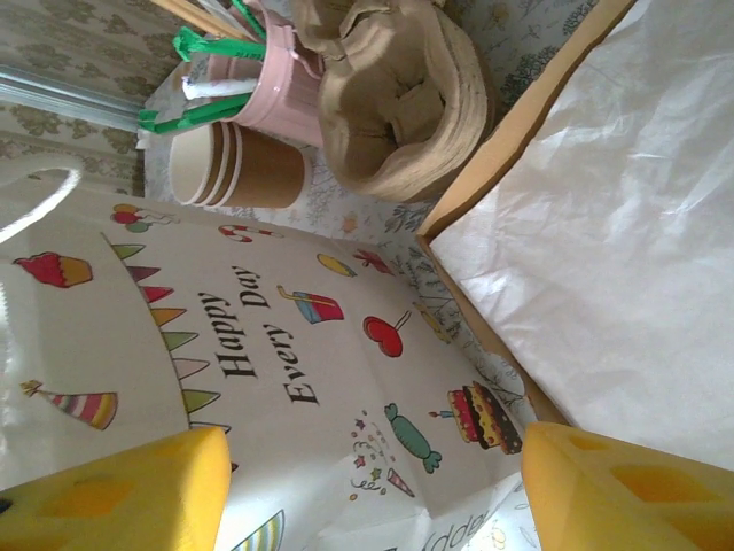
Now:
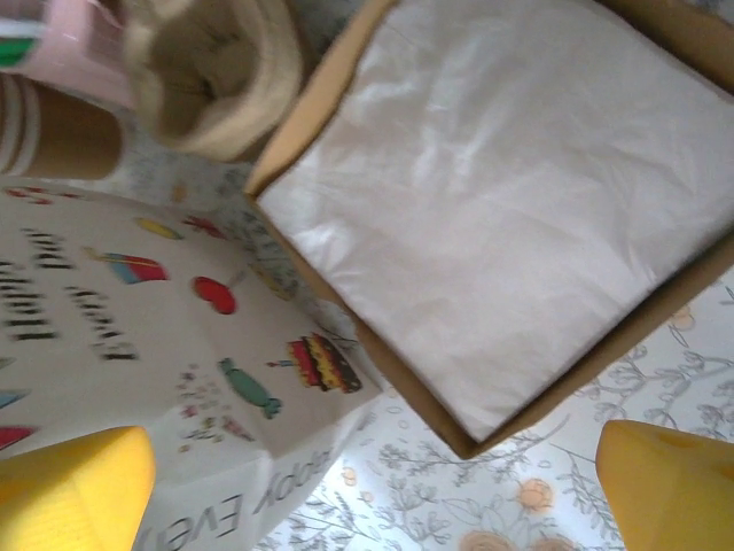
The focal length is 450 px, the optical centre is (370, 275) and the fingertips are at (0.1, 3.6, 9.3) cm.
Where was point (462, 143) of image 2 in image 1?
[675, 197]
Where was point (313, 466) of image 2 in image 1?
[468, 529]
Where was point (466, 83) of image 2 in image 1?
[686, 127]
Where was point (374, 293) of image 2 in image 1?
[548, 352]
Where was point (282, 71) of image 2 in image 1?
[469, 118]
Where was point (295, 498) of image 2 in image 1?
out of view
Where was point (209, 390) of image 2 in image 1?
[377, 439]
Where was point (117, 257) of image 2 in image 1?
[303, 296]
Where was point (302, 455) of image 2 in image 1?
[458, 517]
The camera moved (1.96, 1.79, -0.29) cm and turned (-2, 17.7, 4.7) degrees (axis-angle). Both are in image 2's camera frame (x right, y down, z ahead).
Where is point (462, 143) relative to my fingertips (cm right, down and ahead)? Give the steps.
In image 1: (675, 197)
Lens distortion: small, but the shift is too small to rely on once the turn is undone
Depth ≈ 24.0 cm
Right of the camera = (x - centre x) · depth / focal length = (462 - 370) · 24.0 / 450 = 4.9 cm
Down from the camera = (y - centre y) · depth / focal length = (143 - 275) · 24.0 / 450 = -7.0 cm
From the fingertips = (right, down, depth) - fingertips = (4.9, -7.0, 24.0) - (0.1, 3.6, 9.3) = (4.8, -10.6, 14.7) cm
Is that point where the fingertips would close? no
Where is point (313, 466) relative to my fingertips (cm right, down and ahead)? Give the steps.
In image 1: (468, 529)
Lens distortion: small
Without the rotation = (468, 529) rotated by (2, -17.7, -4.7) degrees = (346, 500)
Shift in y = 500 - 466 = 34 px
Pixels from centre = 500 - 275 = 225 px
Depth = (focal length · move down - pixels from centre · move ahead) / shift = (450 · 1.79 - 225 · (-0.29)) / 34 = (805.5 - (-65.25)) / 34 = 870.75 / 34 = 25.6 cm
Right of the camera = (x - centre x) · depth / focal length = (313 - 370) · 25.6 / 450 = -3.2 cm
Down from the camera = (y - centre y) · depth / focal length = (466 - 275) · 25.6 / 450 = 10.9 cm
From the fingertips = (right, down, depth) - fingertips = (-3.2, 10.9, 25.6) - (0.1, 3.6, 9.3) = (-3.3, 7.3, 16.3) cm
Is that point where the fingertips would close? no
